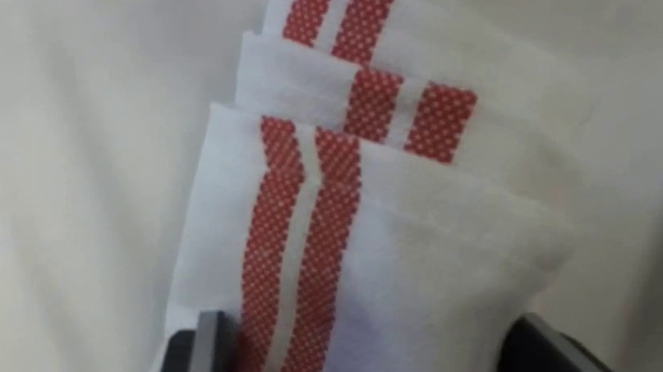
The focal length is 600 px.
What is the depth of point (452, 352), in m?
0.138
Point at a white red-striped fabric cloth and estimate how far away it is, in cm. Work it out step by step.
Location: (377, 238)
Edges: (197, 170), (535, 293)
Size in pixels = √((535 - 197)² + (293 - 170)²) = 360 px
True size ≈ 8.6 cm
Distance = focal length · true size / size in pixels = 600 · 8.6 / 360 = 14.3 cm
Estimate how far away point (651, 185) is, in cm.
16.4
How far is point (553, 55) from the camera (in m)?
0.156
